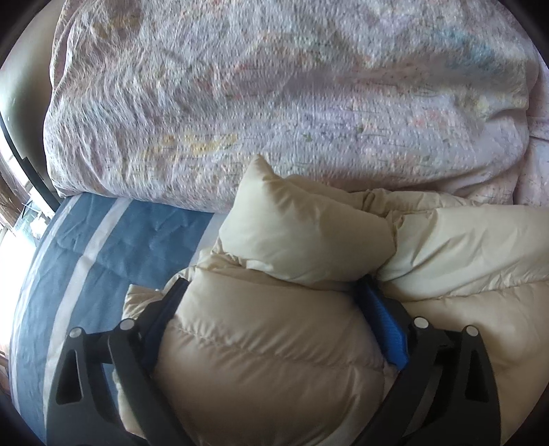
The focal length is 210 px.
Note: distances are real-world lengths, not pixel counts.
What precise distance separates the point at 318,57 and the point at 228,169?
0.317 feet

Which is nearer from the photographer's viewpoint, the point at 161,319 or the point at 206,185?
the point at 161,319

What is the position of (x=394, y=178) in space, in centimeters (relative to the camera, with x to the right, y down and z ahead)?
(8.2, -3.0, 12.3)

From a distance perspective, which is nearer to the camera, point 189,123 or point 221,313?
point 221,313

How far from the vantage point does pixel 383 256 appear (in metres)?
0.090

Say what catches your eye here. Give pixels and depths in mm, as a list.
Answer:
- big lilac floral duvet (275, 103): 119 mm
- cream quilted puffer jacket (309, 240): 79 mm
- blue striped bed sheet (112, 249): 168 mm

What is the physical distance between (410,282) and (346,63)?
0.421ft

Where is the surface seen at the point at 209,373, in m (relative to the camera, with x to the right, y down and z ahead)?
(-0.021, 0.051, 0.056)

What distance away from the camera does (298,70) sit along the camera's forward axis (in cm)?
10.2

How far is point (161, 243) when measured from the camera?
0.172 meters

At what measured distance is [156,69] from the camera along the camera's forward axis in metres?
0.107

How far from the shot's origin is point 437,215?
87 millimetres

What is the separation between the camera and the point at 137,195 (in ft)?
0.527

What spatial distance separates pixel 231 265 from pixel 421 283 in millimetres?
96

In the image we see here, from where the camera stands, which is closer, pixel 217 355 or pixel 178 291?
pixel 217 355

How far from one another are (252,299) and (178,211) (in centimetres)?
14.5

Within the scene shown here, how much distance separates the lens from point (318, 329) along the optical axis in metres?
0.072

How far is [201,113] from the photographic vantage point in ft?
0.414
